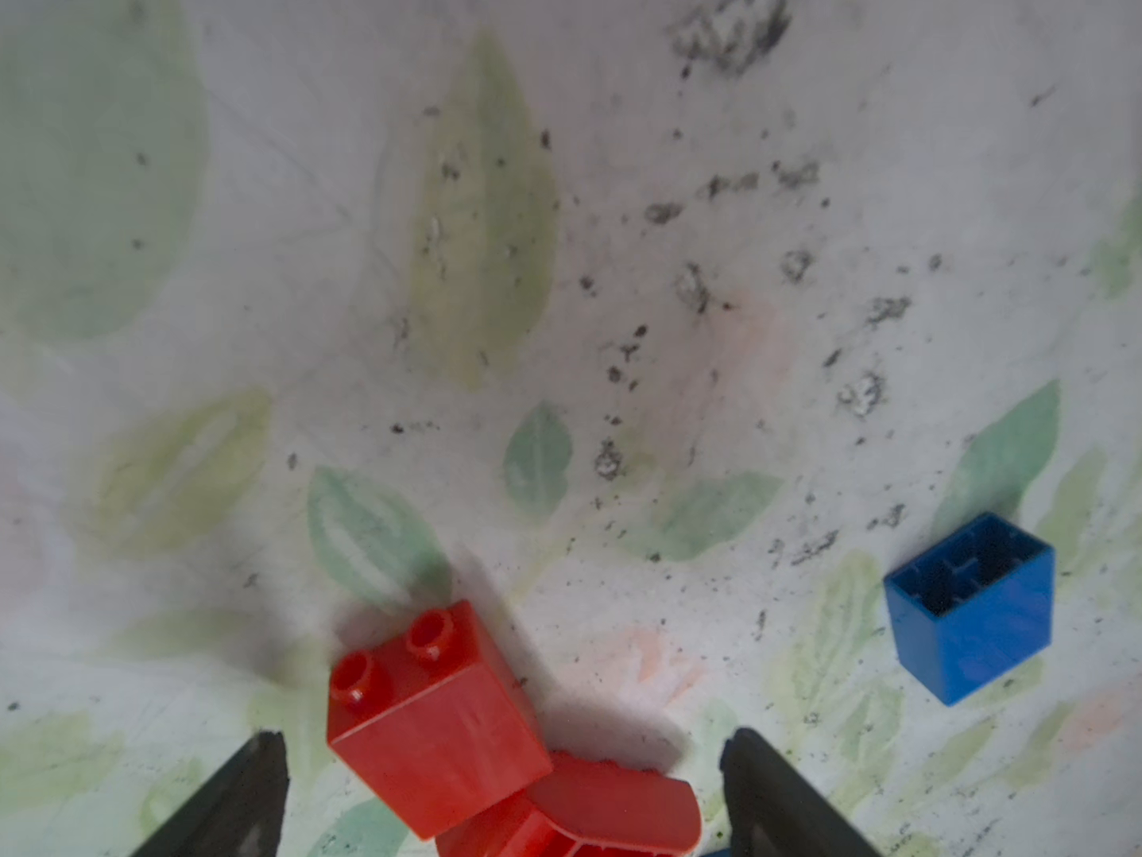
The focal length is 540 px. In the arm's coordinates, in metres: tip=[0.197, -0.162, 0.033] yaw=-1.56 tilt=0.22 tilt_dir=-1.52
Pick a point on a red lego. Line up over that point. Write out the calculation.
Red lego: pixel (427, 717)
Going straight down, the gripper lands at: (502, 732)
Gap right in the picture ≈ -0.014 m
Gap up in the picture ≈ 0.008 m
Picture right, in the arm's axes = (cos(yaw), sin(yaw)) = (cos(-1.56), sin(-1.56)) = (0.011, -1.000)
Picture up, in the arm's axes = (-sin(yaw), cos(yaw)) = (1.000, 0.011)
Move = gap right × picture right + gap up × picture up = -0.014 × (0.011, -1.000) + 0.008 × (1.000, 0.011) = (0.008, 0.014) m
New position = tip + move = (0.197, -0.162) + (0.008, 0.014) = (0.205, -0.148) m
Length of the move = √(0.008² + 0.014²) = 0.016 m
Lined up already (within 0.02 m)? 0.016 < 0.02, so yes
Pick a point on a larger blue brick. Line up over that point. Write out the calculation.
Larger blue brick: pixel (973, 594)
Going straight down, the gripper lands at: (502, 732)
Gap right in the picture ≈ 0.114 m
Gap up in the picture ≈ 0.006 m
Picture right, in the arm's axes = (cos(yaw), sin(yaw)) = (cos(-1.56), sin(-1.56)) = (0.011, -1.000)
Picture up, in the arm's axes = (-sin(yaw), cos(yaw)) = (1.000, 0.011)
Move = gap right × picture right + gap up × picture up = 0.114 × (0.011, -1.000) + 0.006 × (1.000, 0.011) = (0.007, -0.114) m
New position = tip + move = (0.197, -0.162) + (0.007, -0.114) = (0.204, -0.276) m
Length of the move = √(0.007² + (-0.114)²) = 0.114 m
Lined up already (within 0.02 m)? 0.114 ≥ 0.02, so no
